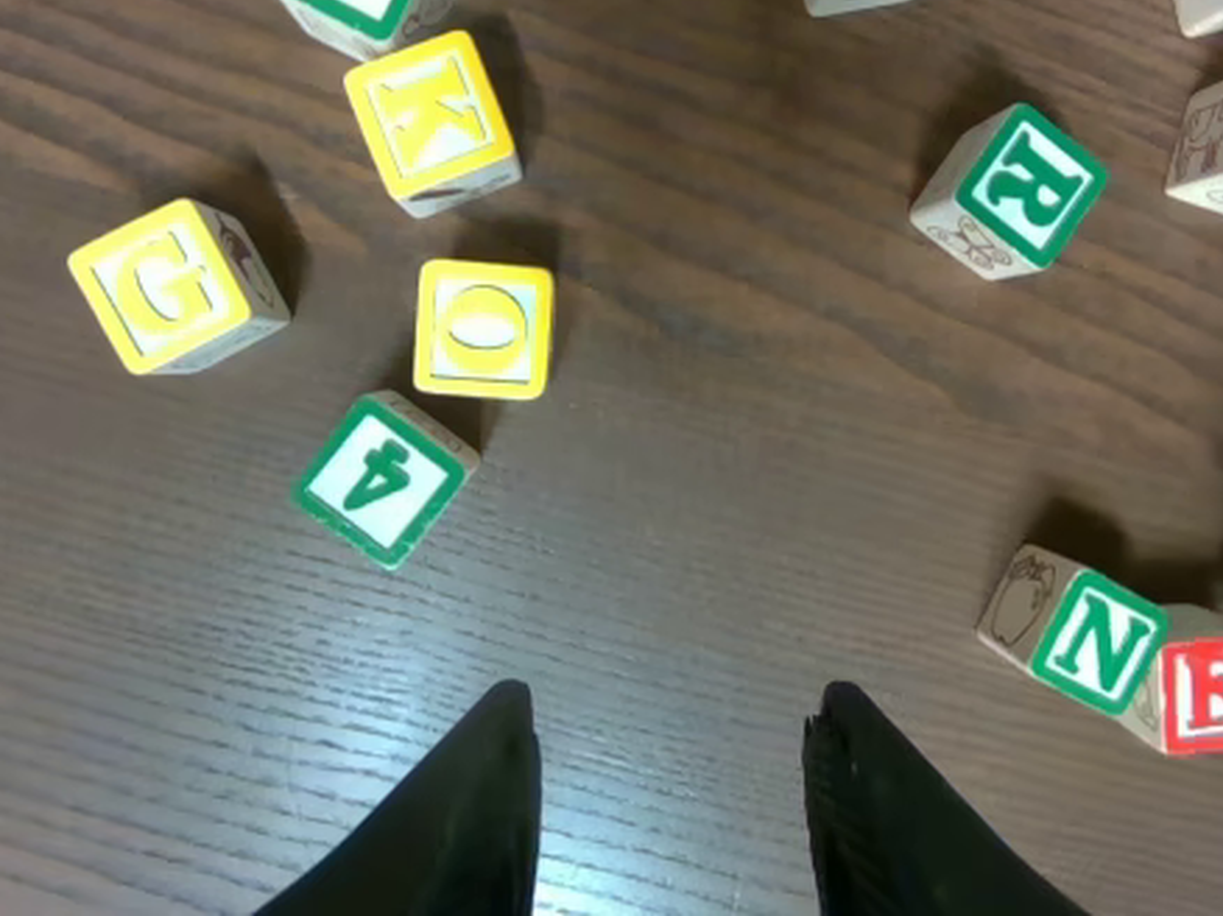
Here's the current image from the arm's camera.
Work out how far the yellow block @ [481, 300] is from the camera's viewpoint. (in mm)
204 mm

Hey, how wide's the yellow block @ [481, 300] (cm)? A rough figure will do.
3 cm

